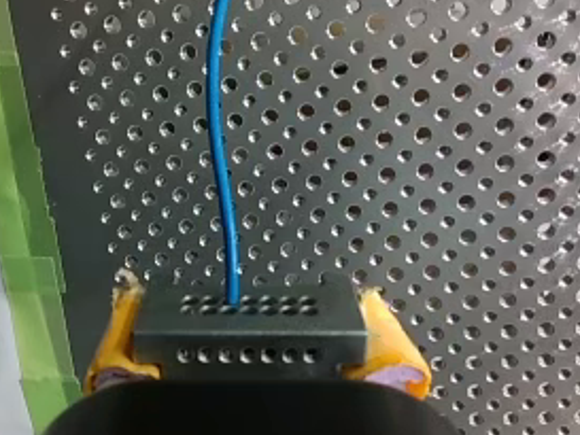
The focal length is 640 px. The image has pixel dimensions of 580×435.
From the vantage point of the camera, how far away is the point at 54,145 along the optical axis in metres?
0.373

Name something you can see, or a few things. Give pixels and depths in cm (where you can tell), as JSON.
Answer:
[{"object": "blue cable", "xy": [217, 134]}, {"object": "perforated desk", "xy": [474, 168], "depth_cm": 35.3}, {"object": "connector", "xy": [253, 332], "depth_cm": 10.8}]

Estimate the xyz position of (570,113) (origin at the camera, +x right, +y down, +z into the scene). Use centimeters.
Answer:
(14.1, -5.3, 33.9)

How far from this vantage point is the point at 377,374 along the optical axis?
0.113 meters

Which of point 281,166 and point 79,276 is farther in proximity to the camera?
point 79,276

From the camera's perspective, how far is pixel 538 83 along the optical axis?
339 millimetres

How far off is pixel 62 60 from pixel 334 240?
18.6cm

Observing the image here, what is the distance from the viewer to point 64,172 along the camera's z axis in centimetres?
37.8

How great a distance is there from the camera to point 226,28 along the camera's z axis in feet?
1.119

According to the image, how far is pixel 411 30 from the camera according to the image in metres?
0.333

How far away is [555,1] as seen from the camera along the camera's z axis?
12.68 inches

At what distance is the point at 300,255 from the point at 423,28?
0.464ft

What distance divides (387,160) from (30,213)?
220mm

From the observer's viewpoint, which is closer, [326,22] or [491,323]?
[326,22]

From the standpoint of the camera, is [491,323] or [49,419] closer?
[491,323]

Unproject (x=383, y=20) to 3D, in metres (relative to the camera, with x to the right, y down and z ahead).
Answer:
(0.047, -0.101, 0.334)

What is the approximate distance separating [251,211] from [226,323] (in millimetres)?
265

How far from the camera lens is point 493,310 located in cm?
37.9
